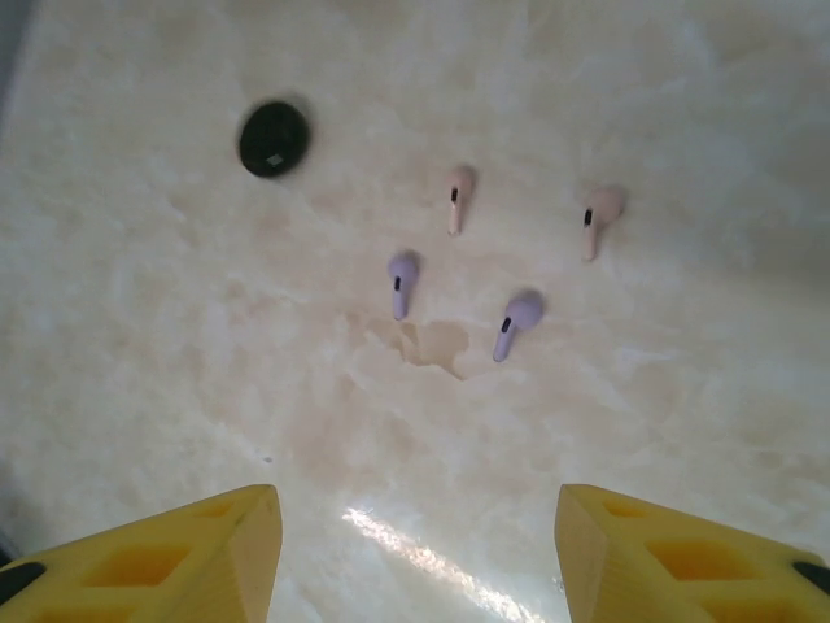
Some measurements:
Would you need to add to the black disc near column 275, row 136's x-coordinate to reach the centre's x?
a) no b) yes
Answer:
b
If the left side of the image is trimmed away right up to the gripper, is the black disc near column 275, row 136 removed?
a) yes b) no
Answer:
a
